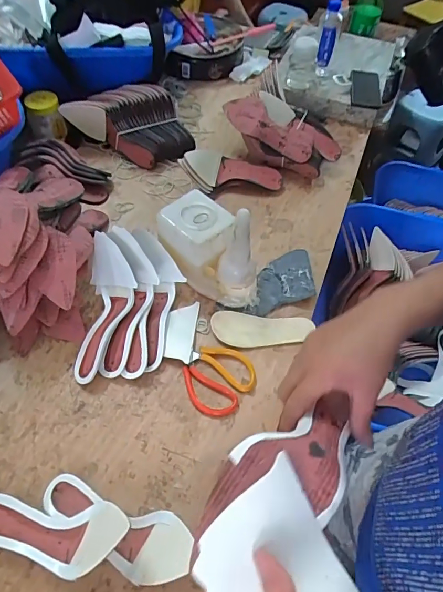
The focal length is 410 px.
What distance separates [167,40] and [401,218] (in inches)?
28.34

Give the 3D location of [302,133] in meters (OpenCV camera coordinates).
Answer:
(0.186, -0.372, 0.943)

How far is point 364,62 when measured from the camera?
1.168m

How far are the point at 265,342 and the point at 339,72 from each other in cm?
83.4

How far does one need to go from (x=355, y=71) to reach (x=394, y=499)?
115.3 centimetres

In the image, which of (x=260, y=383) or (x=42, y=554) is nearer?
(x=42, y=554)

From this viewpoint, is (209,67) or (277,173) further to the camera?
(209,67)

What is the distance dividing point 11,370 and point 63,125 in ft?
1.936

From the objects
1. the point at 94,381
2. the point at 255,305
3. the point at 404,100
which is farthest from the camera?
the point at 404,100

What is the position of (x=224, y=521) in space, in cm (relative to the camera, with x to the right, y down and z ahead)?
(0.2, 15.9, 29.0)

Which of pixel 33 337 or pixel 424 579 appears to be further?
pixel 33 337

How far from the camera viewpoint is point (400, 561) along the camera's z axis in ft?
0.950

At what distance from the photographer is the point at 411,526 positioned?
0.956 feet

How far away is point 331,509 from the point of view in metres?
0.309

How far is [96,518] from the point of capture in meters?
0.510

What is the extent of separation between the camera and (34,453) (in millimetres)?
594

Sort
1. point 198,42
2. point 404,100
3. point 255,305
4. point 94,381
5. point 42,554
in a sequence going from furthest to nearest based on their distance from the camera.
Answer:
point 404,100 → point 198,42 → point 255,305 → point 94,381 → point 42,554

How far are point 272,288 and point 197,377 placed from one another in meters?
0.224

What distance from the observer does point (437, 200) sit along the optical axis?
65.55 inches

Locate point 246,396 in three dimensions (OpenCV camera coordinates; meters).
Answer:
(0.040, 0.162, 0.662)

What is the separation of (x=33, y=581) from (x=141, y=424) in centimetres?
22.7

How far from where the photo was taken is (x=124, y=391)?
2.168 feet

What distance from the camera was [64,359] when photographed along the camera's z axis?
68.3cm
